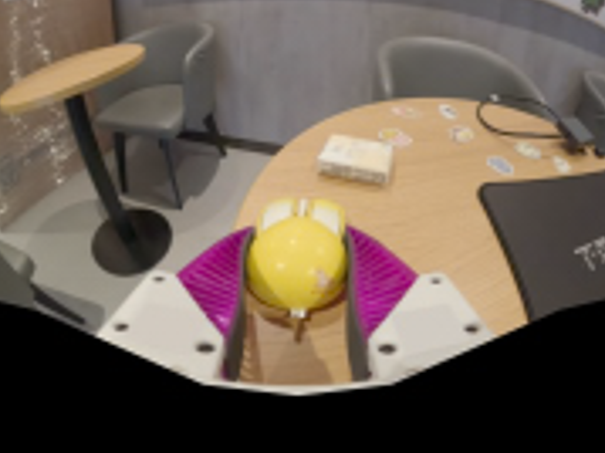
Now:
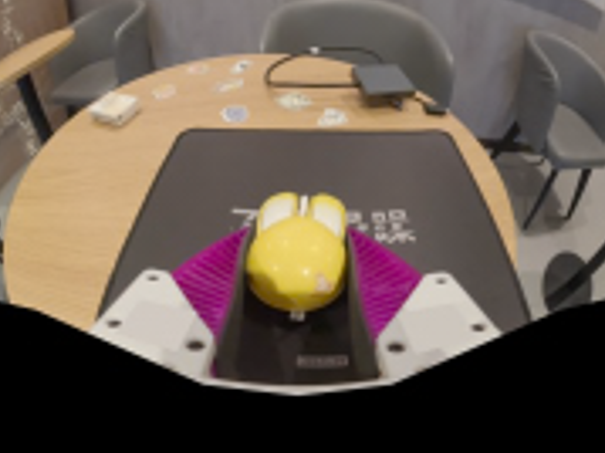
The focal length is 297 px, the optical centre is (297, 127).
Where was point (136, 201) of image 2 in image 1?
[501, 275]
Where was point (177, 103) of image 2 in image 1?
[429, 152]
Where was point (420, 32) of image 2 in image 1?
[512, 76]
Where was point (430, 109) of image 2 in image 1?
[598, 152]
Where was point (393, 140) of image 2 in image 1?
[600, 180]
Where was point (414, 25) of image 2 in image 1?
[504, 69]
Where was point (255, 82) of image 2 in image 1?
[479, 130]
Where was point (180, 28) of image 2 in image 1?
[250, 59]
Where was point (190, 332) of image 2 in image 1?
on the gripper
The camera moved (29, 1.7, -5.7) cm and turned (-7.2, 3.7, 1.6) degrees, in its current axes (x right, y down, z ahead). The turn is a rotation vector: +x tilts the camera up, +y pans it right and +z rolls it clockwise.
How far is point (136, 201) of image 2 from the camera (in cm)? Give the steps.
Same point in image 1: (501, 275)
Lens distortion: too large to triangulate
Depth ≈ 23.6 cm
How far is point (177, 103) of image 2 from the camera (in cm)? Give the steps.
Same point in image 1: (429, 152)
Lens distortion: too large to triangulate
Depth ≈ 37.7 cm
